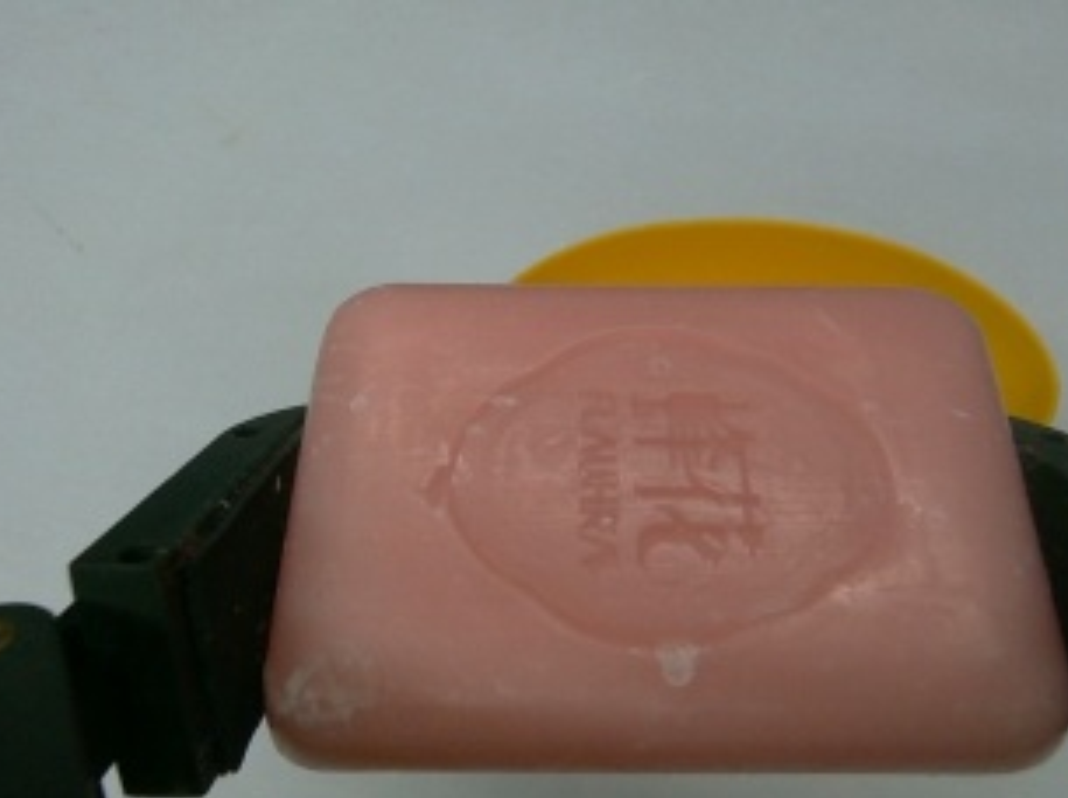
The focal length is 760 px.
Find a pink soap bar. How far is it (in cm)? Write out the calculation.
Pixel: (670, 526)
Edges: (292, 528), (1031, 528)
Span in the image = 1031 − 292 = 739 px
Real span ≈ 7.3 cm
Depth = focal length × real span / span in the image = 760 × 7.3 / 739 = 7.5 cm
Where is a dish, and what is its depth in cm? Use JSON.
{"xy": [814, 264], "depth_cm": 18.4}
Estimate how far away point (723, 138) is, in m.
0.271
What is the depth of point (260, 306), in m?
0.261
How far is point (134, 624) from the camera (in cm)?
6.4
